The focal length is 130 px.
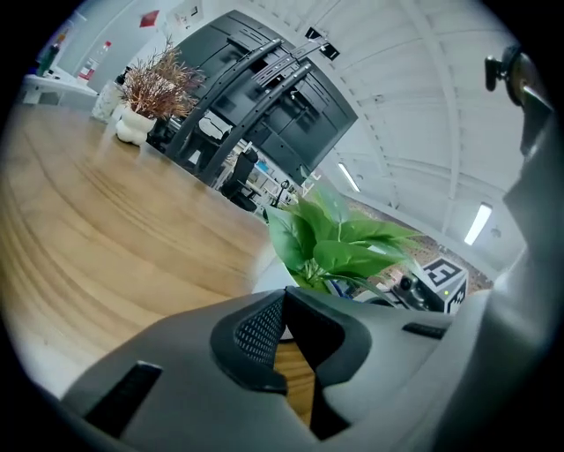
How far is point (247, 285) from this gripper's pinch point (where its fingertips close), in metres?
0.102

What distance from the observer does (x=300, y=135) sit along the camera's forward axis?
0.673 metres

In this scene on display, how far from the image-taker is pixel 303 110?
0.614 metres

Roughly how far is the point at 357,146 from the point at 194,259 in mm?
3552

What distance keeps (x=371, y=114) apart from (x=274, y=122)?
2.262 metres

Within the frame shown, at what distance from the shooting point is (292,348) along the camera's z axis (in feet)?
0.437

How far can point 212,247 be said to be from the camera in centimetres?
19.8

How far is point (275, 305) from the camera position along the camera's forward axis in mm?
86

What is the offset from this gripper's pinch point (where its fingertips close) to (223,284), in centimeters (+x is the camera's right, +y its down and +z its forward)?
(-8.3, 2.3, 4.3)

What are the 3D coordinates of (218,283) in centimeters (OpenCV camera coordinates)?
(-7.9, 7.4, 15.0)

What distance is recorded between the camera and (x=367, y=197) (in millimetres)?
3978

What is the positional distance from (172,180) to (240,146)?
2.632 metres

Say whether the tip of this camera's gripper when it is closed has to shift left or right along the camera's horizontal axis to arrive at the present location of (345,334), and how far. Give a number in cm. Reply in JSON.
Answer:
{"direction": "right", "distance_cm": 2.1}

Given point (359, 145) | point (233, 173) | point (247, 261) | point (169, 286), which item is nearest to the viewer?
point (169, 286)

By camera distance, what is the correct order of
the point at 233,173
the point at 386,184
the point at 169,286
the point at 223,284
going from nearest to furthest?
the point at 169,286 → the point at 223,284 → the point at 233,173 → the point at 386,184

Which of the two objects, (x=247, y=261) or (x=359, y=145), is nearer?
(x=247, y=261)

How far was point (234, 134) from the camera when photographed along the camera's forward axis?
49.1 cm

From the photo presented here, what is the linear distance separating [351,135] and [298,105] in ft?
8.684

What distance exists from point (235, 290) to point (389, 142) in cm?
307.3

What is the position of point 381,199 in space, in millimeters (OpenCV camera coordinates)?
(3014, -780, 3512)

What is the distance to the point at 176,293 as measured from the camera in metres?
0.099

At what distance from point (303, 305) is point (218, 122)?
169.7 cm

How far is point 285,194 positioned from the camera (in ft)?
10.674

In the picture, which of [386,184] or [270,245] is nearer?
[270,245]

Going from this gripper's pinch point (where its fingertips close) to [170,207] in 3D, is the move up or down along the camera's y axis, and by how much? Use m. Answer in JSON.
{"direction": "up", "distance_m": 0.082}

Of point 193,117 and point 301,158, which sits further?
point 301,158

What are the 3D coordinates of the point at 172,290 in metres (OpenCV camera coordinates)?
(-0.104, 0.063, 0.097)
